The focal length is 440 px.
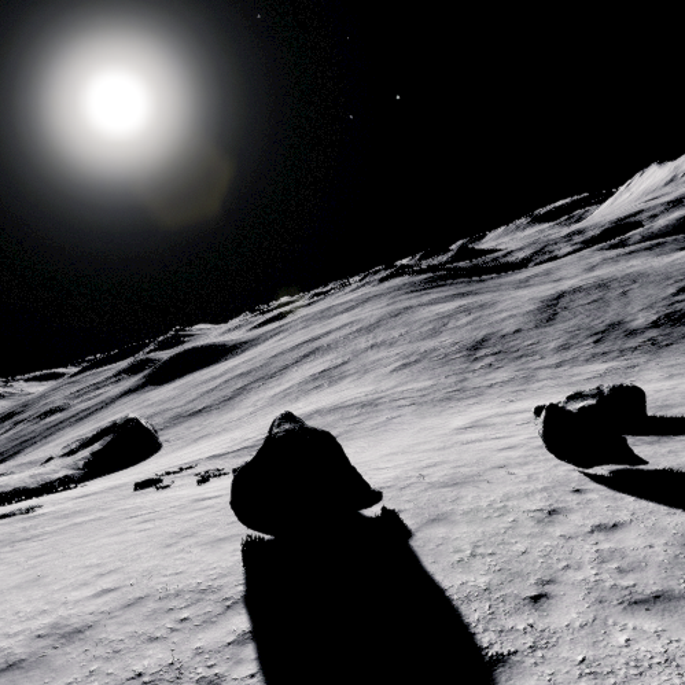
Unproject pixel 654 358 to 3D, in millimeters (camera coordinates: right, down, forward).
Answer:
(20118, 1194, 28644)

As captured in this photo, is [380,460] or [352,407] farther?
[352,407]

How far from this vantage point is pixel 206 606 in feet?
23.3

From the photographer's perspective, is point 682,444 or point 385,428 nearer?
point 682,444

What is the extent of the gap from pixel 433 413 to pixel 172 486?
13997 millimetres

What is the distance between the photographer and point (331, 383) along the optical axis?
166 ft

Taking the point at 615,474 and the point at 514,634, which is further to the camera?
the point at 615,474

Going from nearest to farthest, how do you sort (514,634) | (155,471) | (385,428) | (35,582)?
(514,634), (35,582), (385,428), (155,471)

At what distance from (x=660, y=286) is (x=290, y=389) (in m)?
43.1

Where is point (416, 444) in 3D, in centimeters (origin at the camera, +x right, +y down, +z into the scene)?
(304, 426, 1798)

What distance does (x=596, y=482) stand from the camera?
31.3 feet

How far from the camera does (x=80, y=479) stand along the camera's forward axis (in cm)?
4009

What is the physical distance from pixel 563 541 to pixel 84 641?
7814 mm

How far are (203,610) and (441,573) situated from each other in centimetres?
388

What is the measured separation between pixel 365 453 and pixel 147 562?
10100mm

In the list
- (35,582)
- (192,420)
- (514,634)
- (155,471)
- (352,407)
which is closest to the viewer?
(514,634)

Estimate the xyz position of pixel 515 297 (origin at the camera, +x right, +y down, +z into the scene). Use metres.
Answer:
(25.09, -6.29, 64.37)

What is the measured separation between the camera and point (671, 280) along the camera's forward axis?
1787 inches

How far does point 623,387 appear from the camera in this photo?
50.1 feet

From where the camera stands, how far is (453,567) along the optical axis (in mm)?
6836

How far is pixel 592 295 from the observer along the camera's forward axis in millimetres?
49804

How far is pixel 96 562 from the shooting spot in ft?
33.3

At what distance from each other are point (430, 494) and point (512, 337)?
3675 centimetres
